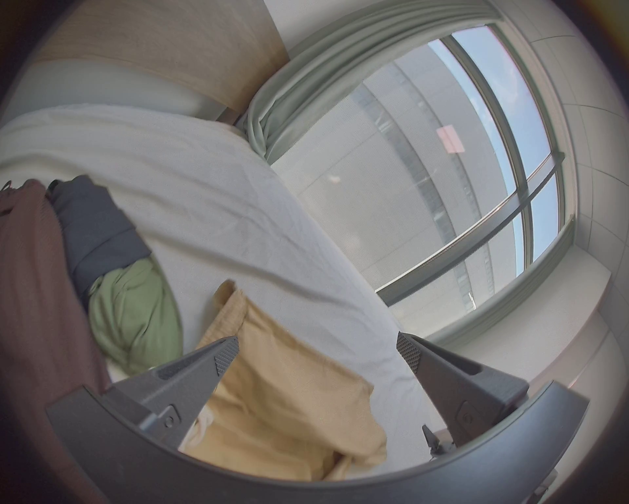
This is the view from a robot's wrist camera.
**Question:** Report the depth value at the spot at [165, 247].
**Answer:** 198 mm

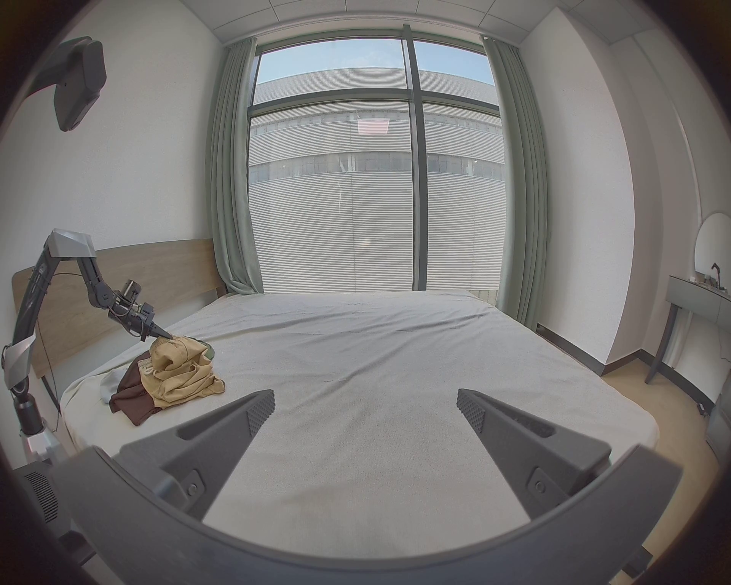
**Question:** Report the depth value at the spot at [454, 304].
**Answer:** 1143 mm

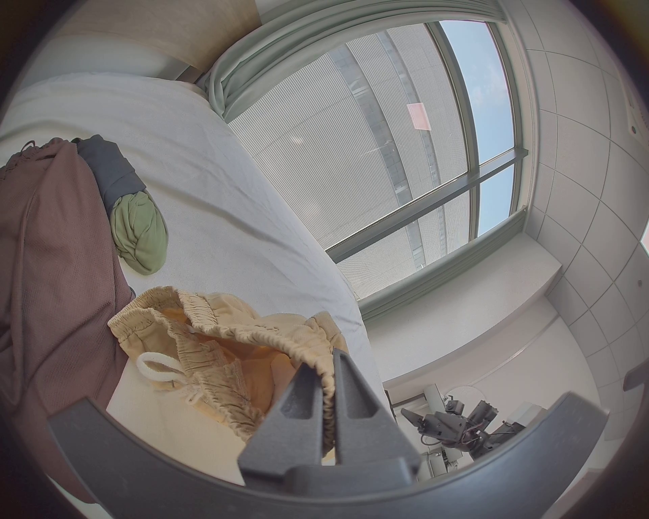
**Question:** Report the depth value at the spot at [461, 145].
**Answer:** 1150 mm

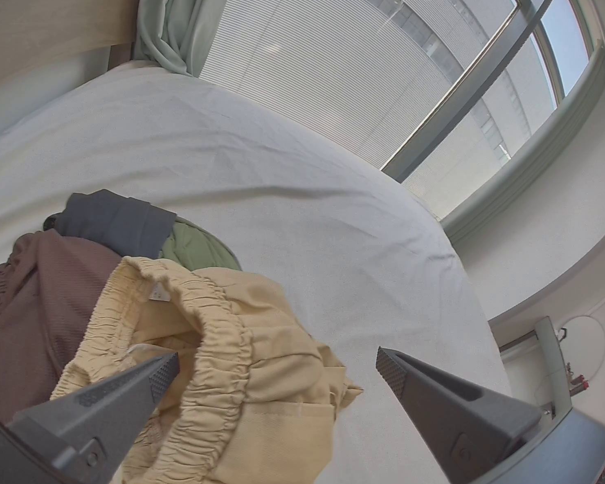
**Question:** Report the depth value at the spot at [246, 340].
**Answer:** 98 mm

